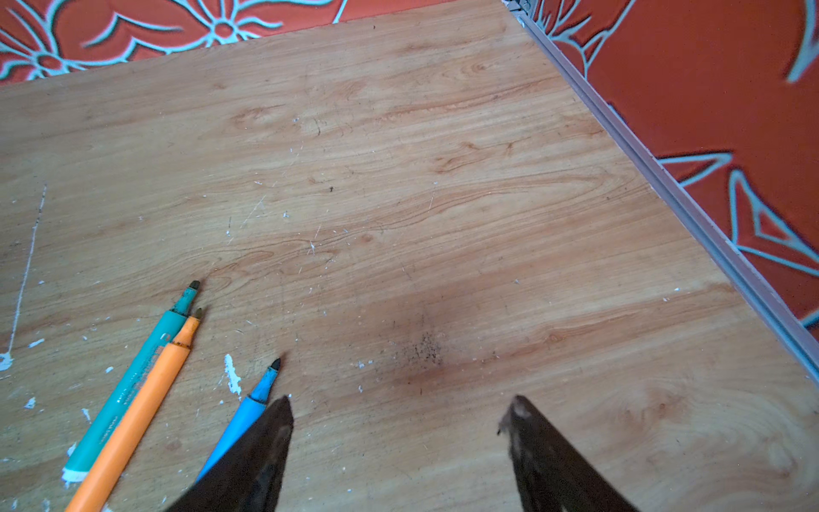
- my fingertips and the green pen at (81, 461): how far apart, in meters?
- 0.214 m
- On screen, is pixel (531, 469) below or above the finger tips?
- below
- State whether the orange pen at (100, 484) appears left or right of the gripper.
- left
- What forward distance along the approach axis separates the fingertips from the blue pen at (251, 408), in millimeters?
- 58 mm
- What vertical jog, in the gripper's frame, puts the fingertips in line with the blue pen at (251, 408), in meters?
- 0.078 m down
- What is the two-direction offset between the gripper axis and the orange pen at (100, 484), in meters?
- 0.173 m left; 0.103 m down
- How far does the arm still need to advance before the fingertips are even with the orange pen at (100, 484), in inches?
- 1.2 in
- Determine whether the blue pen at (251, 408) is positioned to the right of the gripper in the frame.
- no
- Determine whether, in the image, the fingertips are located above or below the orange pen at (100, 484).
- above
